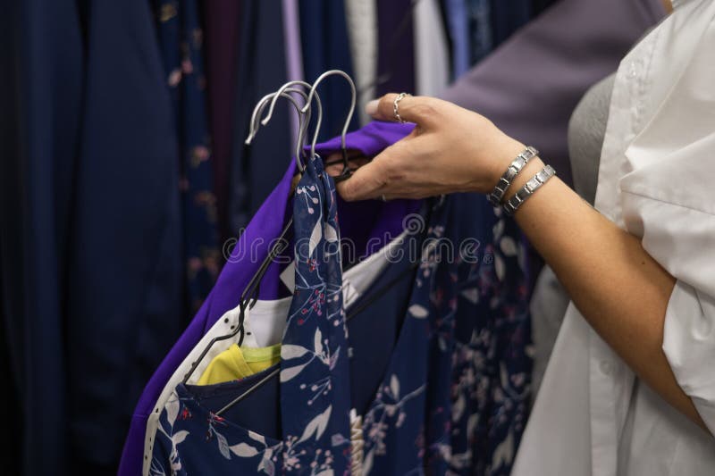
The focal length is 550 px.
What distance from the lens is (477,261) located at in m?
0.64

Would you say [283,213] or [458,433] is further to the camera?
[458,433]

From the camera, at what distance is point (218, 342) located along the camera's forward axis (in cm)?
49

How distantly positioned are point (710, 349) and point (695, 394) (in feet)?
0.14

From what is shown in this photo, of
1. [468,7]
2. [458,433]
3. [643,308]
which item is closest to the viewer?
[643,308]

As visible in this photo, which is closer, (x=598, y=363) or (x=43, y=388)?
(x=598, y=363)

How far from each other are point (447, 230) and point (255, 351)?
9.9 inches

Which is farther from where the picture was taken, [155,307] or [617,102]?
[155,307]

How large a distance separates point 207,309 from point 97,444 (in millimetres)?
391

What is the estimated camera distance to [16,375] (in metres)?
0.73

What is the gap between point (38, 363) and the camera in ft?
2.23

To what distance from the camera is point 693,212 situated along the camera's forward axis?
0.45 m

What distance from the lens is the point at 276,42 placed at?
29.5 inches

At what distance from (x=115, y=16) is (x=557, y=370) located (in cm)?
67

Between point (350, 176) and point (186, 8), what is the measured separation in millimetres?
383

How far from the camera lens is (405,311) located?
591 mm

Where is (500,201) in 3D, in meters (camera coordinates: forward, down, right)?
(0.54, -0.04, 0.14)

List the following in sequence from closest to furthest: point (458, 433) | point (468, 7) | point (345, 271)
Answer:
point (345, 271) < point (458, 433) < point (468, 7)

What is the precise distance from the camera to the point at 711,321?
1.45ft

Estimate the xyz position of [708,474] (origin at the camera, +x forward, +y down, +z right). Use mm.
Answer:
(524, 225, 334)

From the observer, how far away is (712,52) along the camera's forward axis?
1.48 ft

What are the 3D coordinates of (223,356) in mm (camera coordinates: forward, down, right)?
(487, 105, -118)

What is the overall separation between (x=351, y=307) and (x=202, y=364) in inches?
6.2
